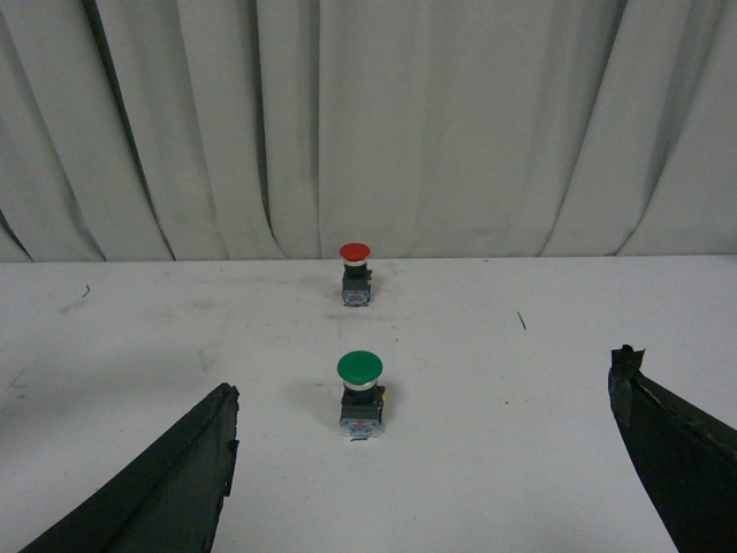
The left/right gap between the gripper fingers and the green-capped switch @ (361,392) measures 16 mm left.
In the camera picture, the vertical way to aim at the green-capped switch @ (361,392) is down.
